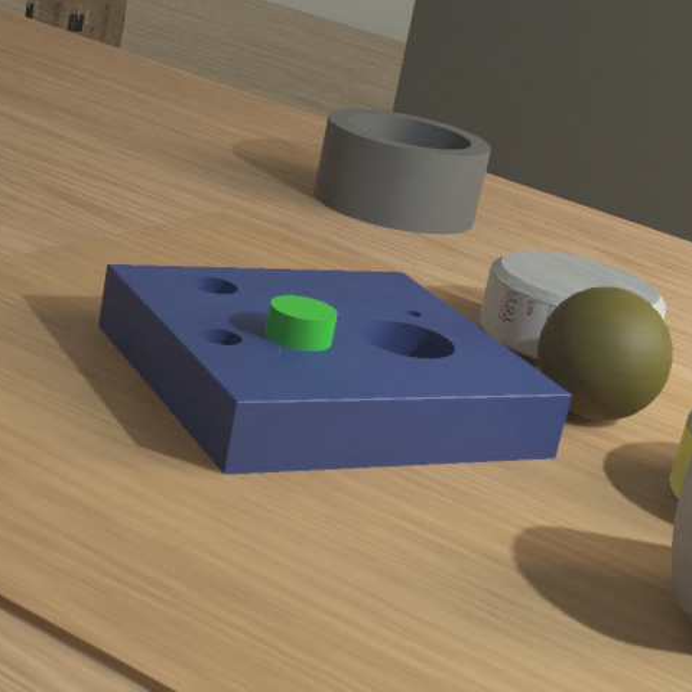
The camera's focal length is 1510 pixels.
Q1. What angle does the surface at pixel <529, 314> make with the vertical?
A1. 0 degrees

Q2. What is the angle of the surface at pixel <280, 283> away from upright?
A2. 90 degrees

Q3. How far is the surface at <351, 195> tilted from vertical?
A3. 0 degrees

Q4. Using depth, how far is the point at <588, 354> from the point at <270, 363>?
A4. 14 centimetres

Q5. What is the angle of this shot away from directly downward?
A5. 70 degrees

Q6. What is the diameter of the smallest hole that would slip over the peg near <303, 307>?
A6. 3 centimetres

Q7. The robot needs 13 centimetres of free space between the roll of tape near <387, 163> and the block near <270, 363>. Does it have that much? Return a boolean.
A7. true

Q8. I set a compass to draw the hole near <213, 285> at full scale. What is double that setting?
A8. 2 centimetres

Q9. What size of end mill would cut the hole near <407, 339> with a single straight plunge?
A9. 4 centimetres

